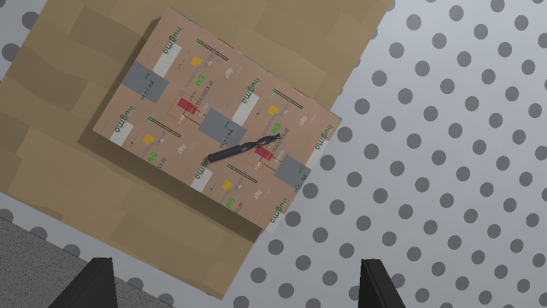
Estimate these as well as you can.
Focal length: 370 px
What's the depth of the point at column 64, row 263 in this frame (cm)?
roughly 99.0 centimeters
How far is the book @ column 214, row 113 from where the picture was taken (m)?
roughly 0.373 meters
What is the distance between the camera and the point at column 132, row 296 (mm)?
roughly 1019 millimeters
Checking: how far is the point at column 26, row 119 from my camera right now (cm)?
roughly 37.2 centimeters
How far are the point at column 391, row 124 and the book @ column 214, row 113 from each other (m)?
roughly 0.203 meters
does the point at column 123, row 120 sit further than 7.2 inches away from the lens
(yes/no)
yes
